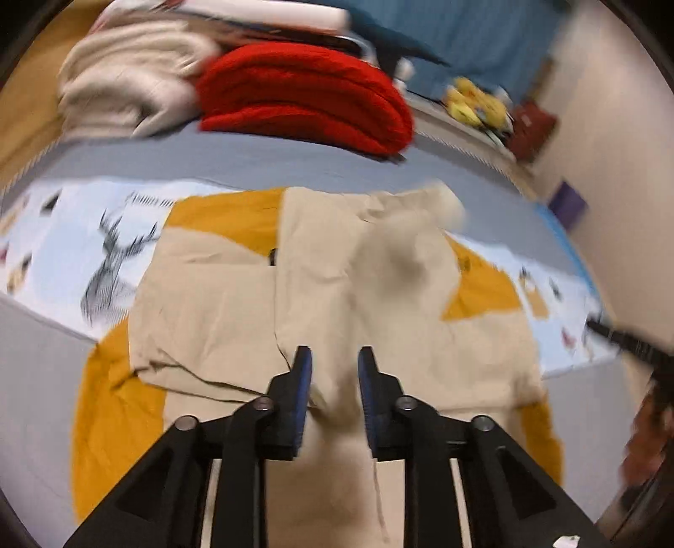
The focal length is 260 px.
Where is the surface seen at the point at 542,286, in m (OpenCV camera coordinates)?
(0.519, -0.002, 0.500)

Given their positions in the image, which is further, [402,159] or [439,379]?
[402,159]

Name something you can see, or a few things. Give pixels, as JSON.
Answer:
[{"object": "beige-and-mustard jacket", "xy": [379, 304]}]

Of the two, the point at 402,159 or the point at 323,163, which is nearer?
the point at 323,163

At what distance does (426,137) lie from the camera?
0.98 meters

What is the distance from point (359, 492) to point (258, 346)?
167 millimetres

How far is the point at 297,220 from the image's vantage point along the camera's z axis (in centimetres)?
30.6

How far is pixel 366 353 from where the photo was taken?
0.11 meters

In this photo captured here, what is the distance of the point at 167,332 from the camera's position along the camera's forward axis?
20.4cm

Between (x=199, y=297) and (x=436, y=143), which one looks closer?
(x=199, y=297)

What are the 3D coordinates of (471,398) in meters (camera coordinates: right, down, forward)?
(0.164, 0.135, 0.262)

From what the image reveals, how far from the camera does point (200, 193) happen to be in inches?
14.61

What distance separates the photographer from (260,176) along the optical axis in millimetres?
439

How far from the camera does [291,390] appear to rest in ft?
0.28

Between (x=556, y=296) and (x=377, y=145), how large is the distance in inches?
24.44

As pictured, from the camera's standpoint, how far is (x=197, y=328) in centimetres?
22.5

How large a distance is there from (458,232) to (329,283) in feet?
1.25

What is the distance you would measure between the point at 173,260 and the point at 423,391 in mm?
304
